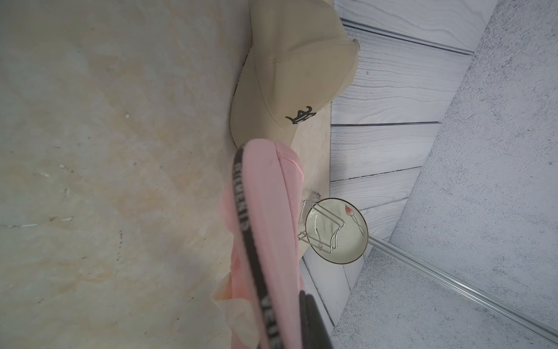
the surface at (x=147, y=69)/the surface at (x=522, y=341) farther from lens:
the surface at (x=522, y=341)
the surface at (x=418, y=287) distance to camera:
66.6 centimeters
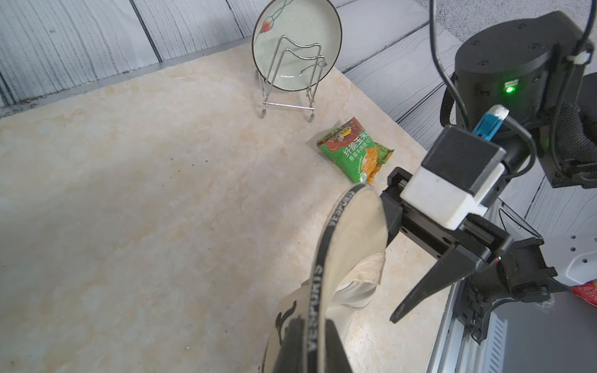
the surface at (x=76, y=10)/the surface at (x=91, y=313) farther from lens:
the surface at (x=76, y=10)
the surface at (x=101, y=87) distance to camera:
41.2 centimeters
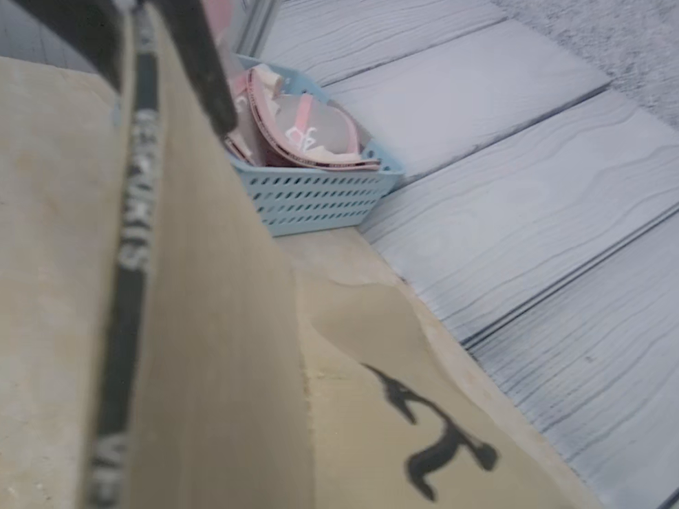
the surface at (x=565, y=287)/the surface at (x=353, y=93) farther from lens:
the surface at (x=353, y=93)
the surface at (x=652, y=452) distance to camera:
47.2 centimeters
